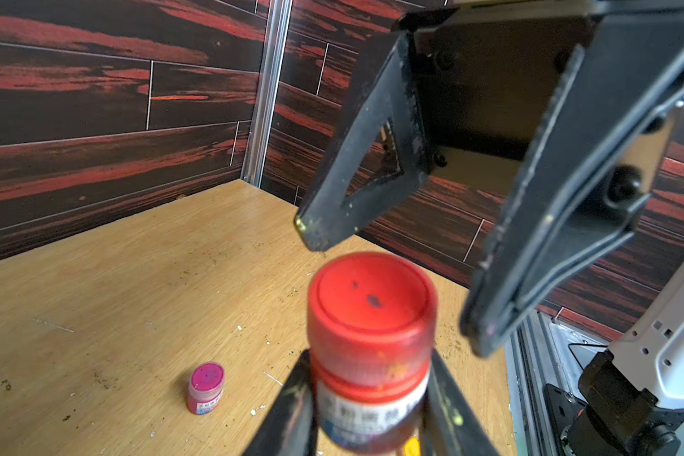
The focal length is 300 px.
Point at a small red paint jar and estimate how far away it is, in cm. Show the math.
Location: (371, 294)
Endpoints: (310, 351), (431, 355)
Apparent size = √((431 − 310)² + (355 − 351)²) = 121 px
True size ≈ 2.9 cm
Distance = focal length × true size ÷ apparent size = 300 × 2.9 ÷ 121 = 7.2 cm
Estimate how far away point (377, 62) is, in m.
0.12
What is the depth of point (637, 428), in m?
0.32
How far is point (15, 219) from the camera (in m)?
0.39
